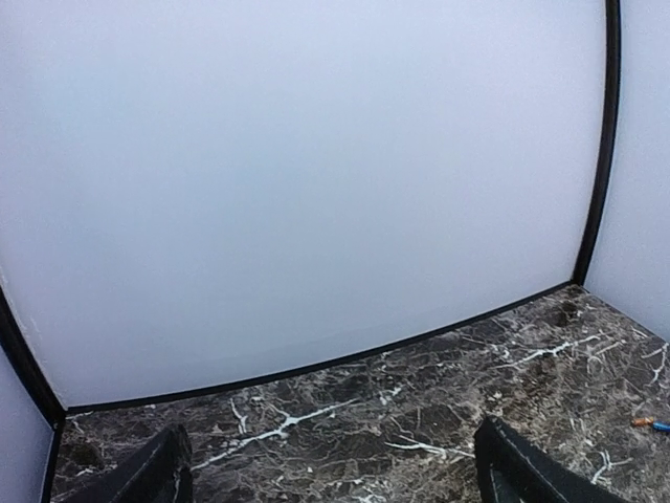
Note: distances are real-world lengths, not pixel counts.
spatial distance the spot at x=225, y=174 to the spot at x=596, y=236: 88 cm
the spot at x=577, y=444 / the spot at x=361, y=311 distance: 40 cm
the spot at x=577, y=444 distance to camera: 36 cm
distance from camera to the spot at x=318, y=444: 42 cm
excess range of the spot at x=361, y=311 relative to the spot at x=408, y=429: 15 cm
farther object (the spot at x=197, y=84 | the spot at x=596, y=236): the spot at x=596, y=236
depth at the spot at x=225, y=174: 43 cm
